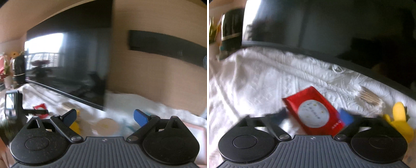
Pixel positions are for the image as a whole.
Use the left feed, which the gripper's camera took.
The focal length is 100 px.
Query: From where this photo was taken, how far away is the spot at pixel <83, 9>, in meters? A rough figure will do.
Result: 0.28
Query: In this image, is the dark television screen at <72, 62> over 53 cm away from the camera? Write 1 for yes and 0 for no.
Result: 0
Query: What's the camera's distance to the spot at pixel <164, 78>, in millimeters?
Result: 334
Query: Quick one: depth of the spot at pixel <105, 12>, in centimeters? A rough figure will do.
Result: 25
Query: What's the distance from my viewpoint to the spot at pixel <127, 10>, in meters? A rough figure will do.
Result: 0.30
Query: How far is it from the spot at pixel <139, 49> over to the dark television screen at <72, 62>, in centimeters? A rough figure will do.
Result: 26
